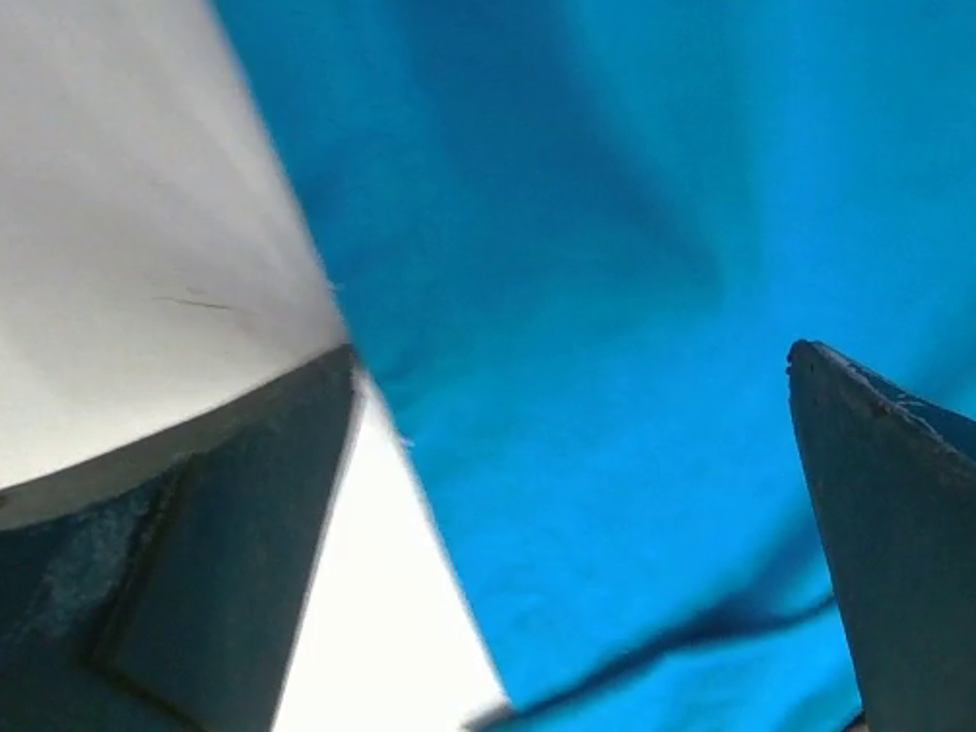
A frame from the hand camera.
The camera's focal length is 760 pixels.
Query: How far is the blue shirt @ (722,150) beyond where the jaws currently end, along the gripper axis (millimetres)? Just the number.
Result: 34
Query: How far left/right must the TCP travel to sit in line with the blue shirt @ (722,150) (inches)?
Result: right: 1.3
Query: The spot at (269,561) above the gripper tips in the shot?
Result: no
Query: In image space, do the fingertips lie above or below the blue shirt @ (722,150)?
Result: below
